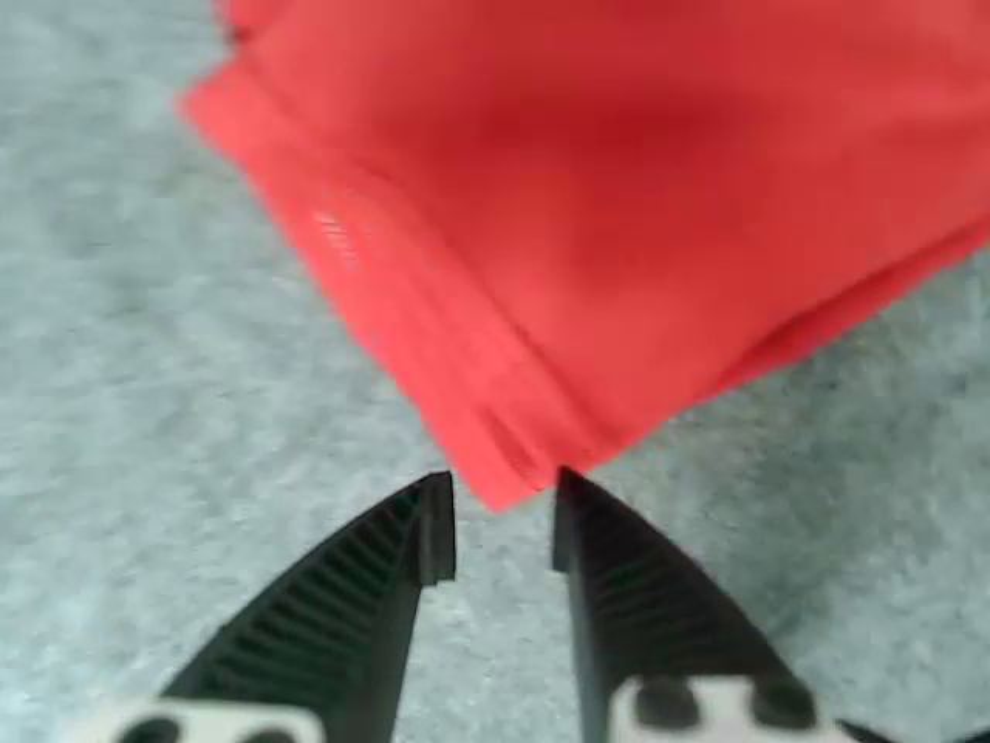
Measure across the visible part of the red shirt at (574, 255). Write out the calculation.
Actual size ~ 17.9 cm
Opposite edges: (300, 255), (967, 255)
Apparent size = 967 - 300 = 667 px
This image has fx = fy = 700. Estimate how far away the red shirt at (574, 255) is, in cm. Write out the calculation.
Distance from the camera = focal length * actual size / apparent size = 700 * 17.9 / 667 = 18.8 cm
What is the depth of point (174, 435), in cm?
21.1
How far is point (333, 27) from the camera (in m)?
0.176
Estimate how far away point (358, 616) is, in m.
0.094
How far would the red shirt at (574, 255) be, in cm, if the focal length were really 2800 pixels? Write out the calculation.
Distance from the camera = focal length * actual size / apparent size = 2800 * 17.9 / 667 = 75.1 cm
